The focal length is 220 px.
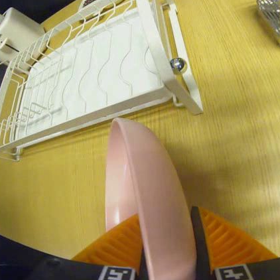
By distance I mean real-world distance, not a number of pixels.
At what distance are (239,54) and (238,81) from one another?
4.8 centimetres

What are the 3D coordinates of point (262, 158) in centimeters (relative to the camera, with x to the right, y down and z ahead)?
(12.1, 2.3, 19.1)

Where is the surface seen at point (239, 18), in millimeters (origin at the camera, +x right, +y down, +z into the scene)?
(141, -209, 251)

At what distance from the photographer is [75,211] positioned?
30.3cm

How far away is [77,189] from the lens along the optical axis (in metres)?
0.309

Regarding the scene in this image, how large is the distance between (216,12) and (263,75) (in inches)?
6.51

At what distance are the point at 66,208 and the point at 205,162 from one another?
8.95 inches

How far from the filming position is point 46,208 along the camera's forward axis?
339mm

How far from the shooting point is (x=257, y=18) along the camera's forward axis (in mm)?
235

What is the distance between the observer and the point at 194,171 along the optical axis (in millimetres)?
225

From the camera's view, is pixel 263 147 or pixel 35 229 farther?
pixel 35 229

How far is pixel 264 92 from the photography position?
0.207 m

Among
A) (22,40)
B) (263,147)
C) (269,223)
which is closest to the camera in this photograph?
(269,223)

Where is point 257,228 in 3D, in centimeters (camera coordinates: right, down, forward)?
(10.9, 10.3, 17.4)

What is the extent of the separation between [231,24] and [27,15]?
0.745 metres

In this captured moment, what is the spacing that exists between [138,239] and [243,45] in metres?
0.276

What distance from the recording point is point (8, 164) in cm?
44.2

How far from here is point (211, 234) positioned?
0.101 meters

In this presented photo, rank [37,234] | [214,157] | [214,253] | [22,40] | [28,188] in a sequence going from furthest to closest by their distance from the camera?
[22,40] → [28,188] → [37,234] → [214,157] → [214,253]

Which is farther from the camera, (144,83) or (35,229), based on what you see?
(35,229)

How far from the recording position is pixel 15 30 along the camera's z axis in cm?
39.9

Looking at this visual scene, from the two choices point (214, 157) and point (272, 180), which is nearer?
point (272, 180)

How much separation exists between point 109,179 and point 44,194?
180 millimetres
